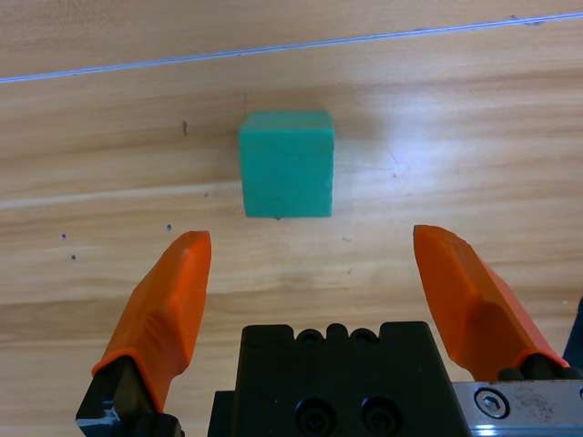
More than 7 centimetres wide: is that true of the green cube at x=285, y=165? Return a boolean.
=> false
